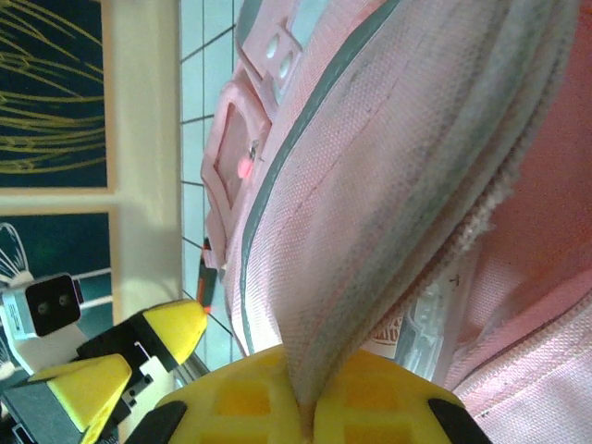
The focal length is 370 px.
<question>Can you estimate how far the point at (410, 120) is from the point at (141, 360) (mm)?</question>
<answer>It's about 335 millimetres.</answer>
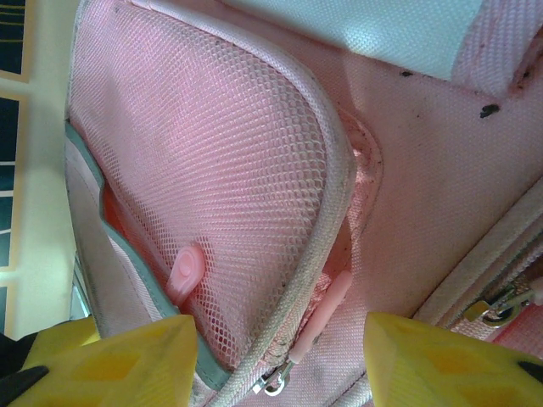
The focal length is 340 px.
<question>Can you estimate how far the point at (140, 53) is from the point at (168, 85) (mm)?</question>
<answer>It's about 31 millimetres.</answer>
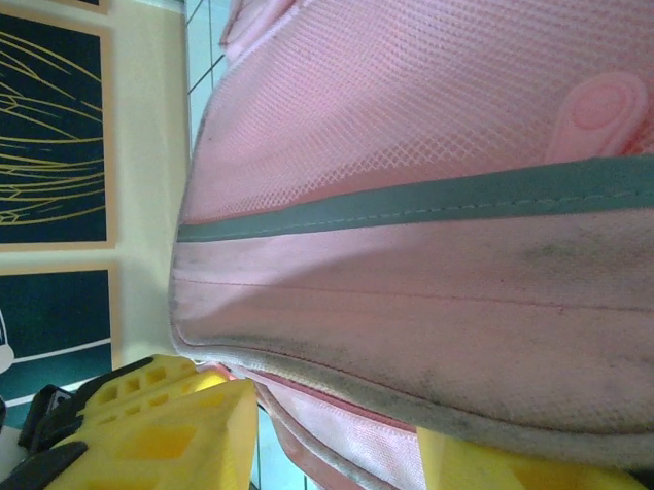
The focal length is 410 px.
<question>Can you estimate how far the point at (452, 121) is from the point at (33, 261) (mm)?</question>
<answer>It's about 637 millimetres.</answer>
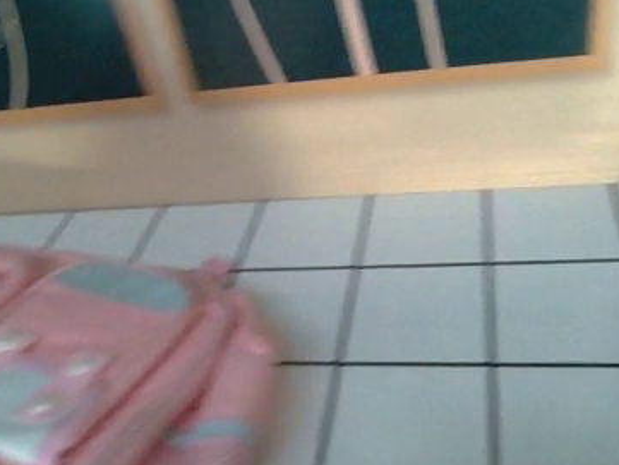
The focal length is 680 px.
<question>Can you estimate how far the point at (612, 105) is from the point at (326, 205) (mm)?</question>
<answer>It's about 242 millimetres.</answer>
